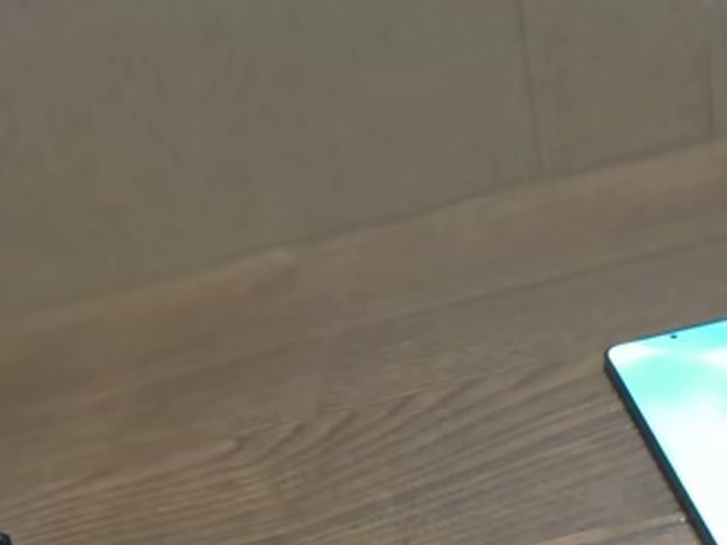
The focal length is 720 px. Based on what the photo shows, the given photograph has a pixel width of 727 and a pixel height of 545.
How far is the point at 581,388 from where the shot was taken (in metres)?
0.367

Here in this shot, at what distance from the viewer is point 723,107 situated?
0.591 meters

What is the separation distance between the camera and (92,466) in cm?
41.6

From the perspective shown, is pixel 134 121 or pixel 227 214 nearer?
pixel 134 121

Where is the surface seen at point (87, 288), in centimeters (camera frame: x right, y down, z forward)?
(-23.2, 1.4, 61.2)

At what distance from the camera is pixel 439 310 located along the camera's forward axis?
18.59 inches

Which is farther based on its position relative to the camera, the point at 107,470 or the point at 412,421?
the point at 107,470

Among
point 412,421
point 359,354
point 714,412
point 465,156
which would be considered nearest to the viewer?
point 714,412

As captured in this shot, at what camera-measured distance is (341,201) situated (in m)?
0.598

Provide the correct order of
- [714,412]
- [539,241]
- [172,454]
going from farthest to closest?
[539,241], [172,454], [714,412]

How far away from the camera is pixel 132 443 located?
0.426 metres

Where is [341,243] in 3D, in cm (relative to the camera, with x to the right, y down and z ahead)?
(-1.8, -2.3, 60.3)

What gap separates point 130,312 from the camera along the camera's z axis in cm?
59.2

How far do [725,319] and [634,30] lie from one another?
0.893ft

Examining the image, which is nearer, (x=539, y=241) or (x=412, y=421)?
(x=412, y=421)

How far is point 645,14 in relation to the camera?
0.555 metres

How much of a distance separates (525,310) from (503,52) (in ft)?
0.724

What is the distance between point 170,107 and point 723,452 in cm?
44.1

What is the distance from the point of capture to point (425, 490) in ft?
1.088

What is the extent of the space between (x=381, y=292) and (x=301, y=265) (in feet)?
0.321

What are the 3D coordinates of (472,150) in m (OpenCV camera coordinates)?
(0.088, -0.098, 0.589)

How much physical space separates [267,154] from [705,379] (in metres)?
0.367

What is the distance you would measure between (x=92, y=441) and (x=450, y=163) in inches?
13.41
